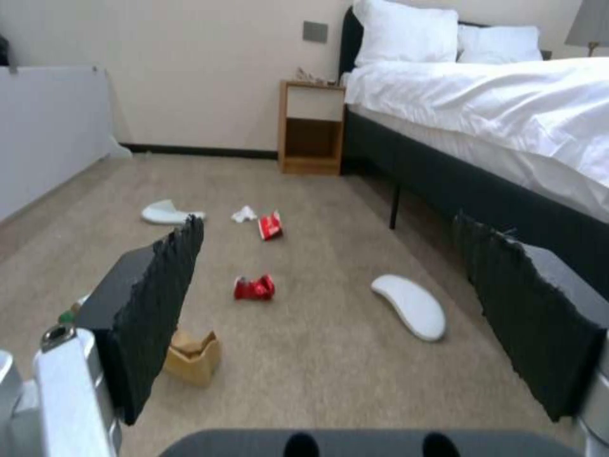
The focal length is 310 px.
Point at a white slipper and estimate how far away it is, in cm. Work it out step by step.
Location: (419, 310)
Endpoints: (386, 275), (442, 336)
Size in the image = sqrt((442 - 386)^2 + (336 - 275)^2) = 83 px
Physical size: about 23.4 cm
Distance from the camera = focal length * physical size / size in the image = 310 * 23.4 / 83 = 87.4 cm
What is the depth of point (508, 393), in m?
0.72
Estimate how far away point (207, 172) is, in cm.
192.8
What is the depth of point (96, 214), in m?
1.31
